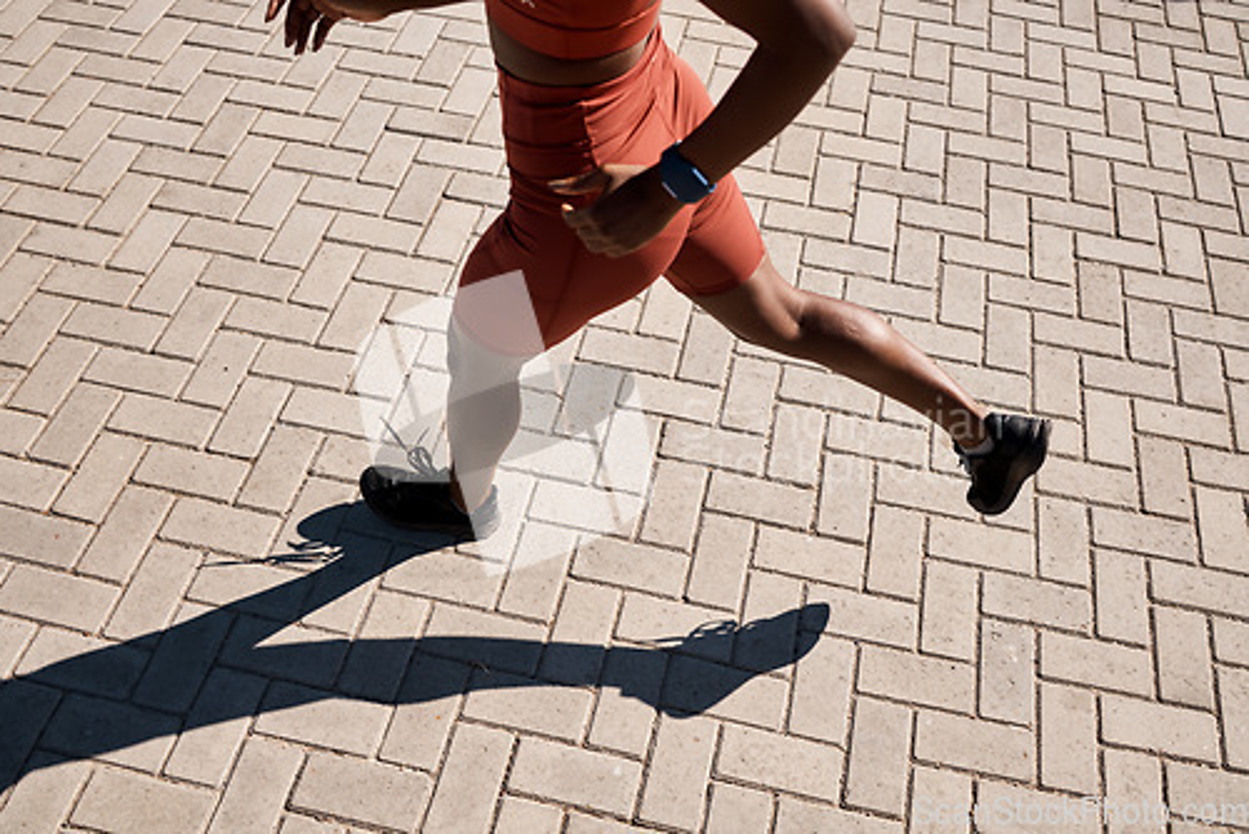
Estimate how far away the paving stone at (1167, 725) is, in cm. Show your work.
Endpoints: (1101, 717), (1218, 739)
Physical span ~ 31.1 cm
Span in the image = sqrt((1218 - 1101)**2 + (739 - 717)**2) = 119 px
Focal length ~ 1100 px
Distance = focal length * physical span / span in the image = 1100 * 31.1 / 119 = 287.5 cm
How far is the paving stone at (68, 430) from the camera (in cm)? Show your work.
Endpoints: (98, 386), (48, 462)
Physical span ~ 27.2 cm
Span in the image = sqrt((98 - 48)**2 + (462 - 386)**2) = 91 px
Distance = focal length * physical span / span in the image = 1100 * 27.2 / 91 = 328.8 cm
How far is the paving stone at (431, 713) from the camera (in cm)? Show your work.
Endpoints: (444, 659), (407, 764)
Physical span ~ 28.5 cm
Span in the image = sqrt((444 - 407)**2 + (764 - 659)**2) = 111 px
Distance = focal length * physical span / span in the image = 1100 * 28.5 / 111 = 282.4 cm
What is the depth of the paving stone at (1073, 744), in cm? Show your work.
Endpoints: (1069, 686), (1069, 791)
Physical span ~ 27.1 cm
Span in the image = 791 - 686 = 105 px
Distance = focal length * physical span / span in the image = 1100 * 27.1 / 105 = 283.9 cm
